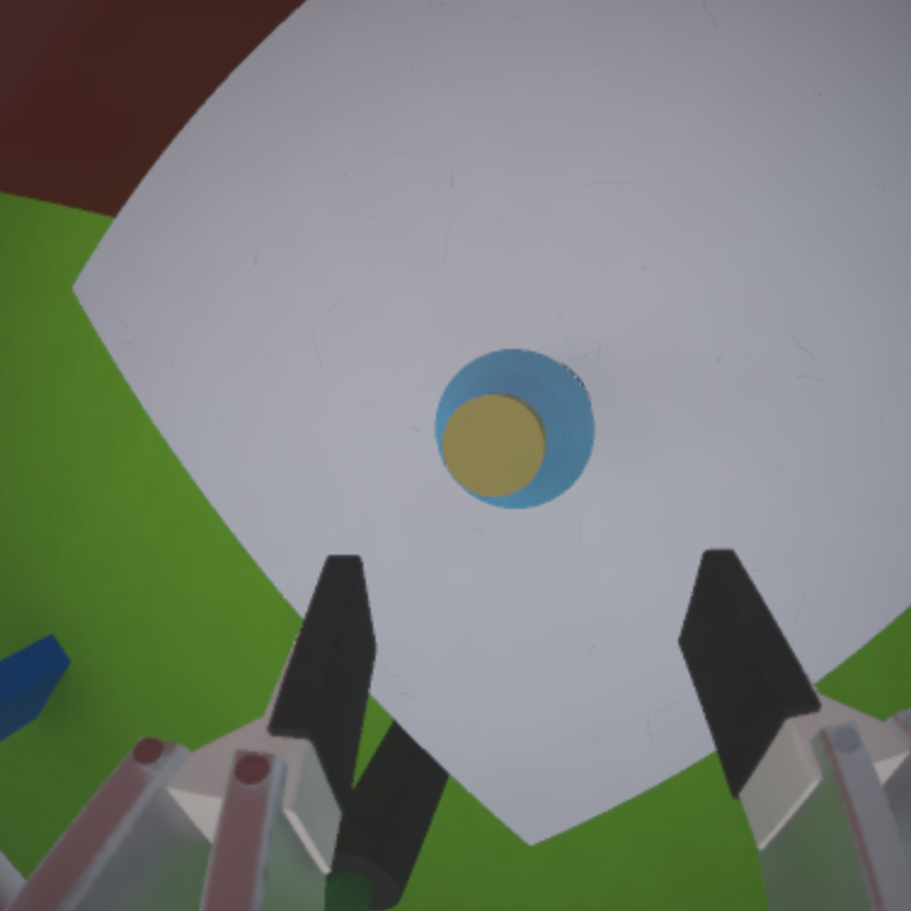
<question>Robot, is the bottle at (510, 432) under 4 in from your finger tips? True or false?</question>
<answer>True.</answer>
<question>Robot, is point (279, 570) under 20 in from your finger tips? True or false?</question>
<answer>True.</answer>
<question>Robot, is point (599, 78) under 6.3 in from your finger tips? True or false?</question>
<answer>False.</answer>
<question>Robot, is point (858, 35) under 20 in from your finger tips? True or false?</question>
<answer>True.</answer>
